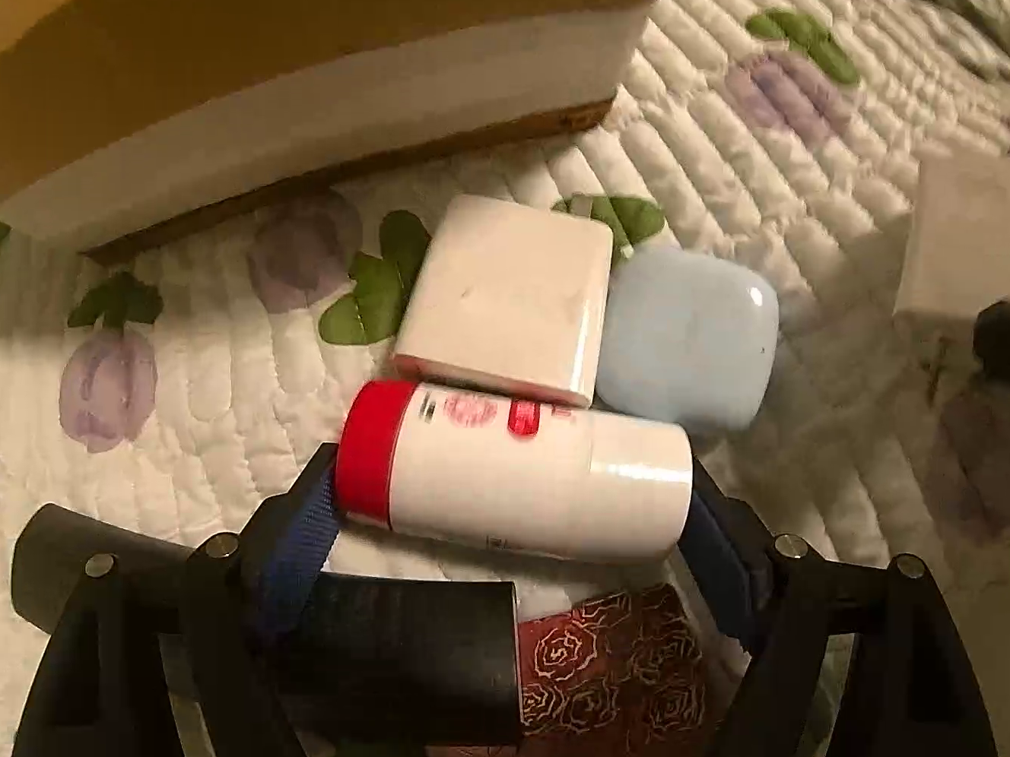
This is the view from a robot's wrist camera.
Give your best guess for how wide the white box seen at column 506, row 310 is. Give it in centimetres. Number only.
4.6

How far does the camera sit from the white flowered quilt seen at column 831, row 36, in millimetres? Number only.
125

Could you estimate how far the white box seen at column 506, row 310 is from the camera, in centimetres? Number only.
11.1

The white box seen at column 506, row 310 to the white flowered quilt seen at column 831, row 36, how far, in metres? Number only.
0.174

